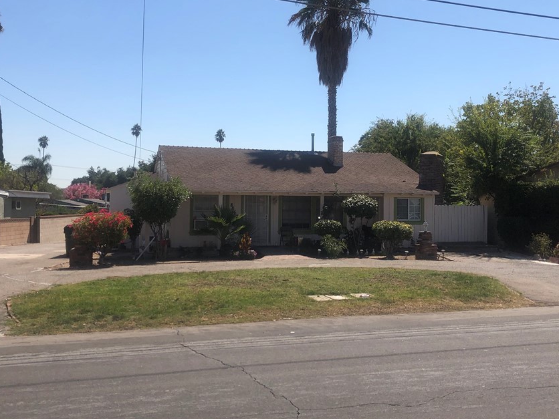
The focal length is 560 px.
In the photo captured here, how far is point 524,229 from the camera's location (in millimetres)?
22005

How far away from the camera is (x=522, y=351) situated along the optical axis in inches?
303

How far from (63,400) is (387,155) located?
80.7 ft

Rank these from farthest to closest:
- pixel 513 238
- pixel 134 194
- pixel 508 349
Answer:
1. pixel 513 238
2. pixel 134 194
3. pixel 508 349

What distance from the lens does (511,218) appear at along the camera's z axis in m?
22.6

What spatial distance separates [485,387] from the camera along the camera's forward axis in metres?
6.09

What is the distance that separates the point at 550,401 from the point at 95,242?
14313 millimetres

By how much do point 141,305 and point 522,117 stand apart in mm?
30645

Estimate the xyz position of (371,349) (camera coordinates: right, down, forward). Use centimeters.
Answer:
(130, 197, 787)

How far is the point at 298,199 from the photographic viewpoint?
23516 millimetres

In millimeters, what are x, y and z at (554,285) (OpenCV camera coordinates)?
(7160, 1966, 14327)

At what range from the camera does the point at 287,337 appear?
8738 millimetres

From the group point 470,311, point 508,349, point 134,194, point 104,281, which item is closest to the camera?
point 508,349

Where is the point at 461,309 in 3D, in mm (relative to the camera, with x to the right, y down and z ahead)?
(3776, 2063, 11476)

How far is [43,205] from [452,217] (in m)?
32.0

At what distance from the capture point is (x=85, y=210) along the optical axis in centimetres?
2534

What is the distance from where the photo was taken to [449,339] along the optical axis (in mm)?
8458

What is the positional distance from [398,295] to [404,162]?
25976mm

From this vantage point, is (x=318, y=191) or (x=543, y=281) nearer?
(x=543, y=281)

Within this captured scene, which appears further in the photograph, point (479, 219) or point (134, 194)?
point (479, 219)

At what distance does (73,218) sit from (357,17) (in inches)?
834

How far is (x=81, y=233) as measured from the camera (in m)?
17.1

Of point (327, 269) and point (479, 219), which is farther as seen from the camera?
point (479, 219)
